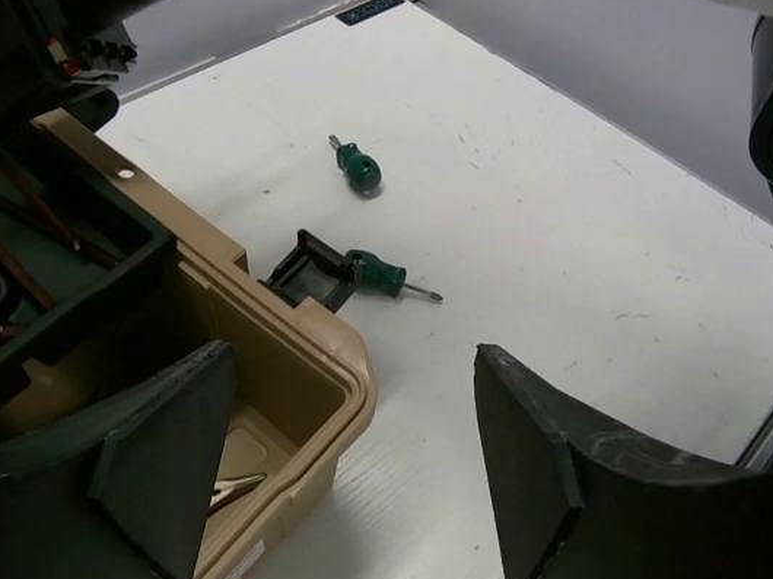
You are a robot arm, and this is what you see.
The toolbox located at (304, 398) is positioned to the gripper's left.
